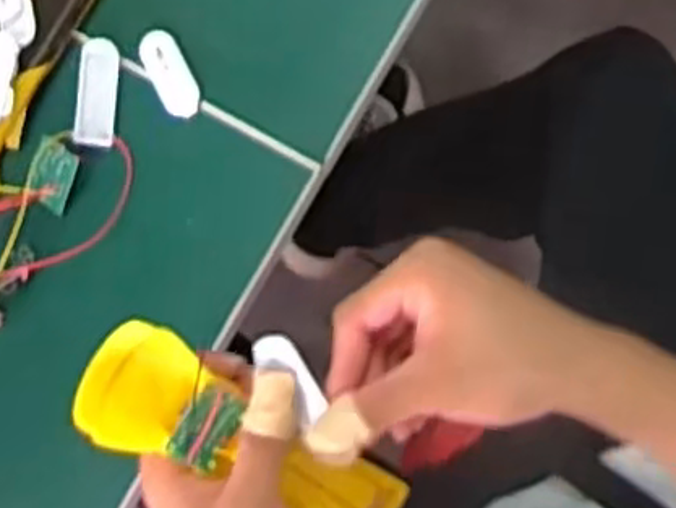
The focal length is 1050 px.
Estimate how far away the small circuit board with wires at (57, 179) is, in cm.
55.1
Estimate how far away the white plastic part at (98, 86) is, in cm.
56.7
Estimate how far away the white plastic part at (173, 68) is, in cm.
56.5
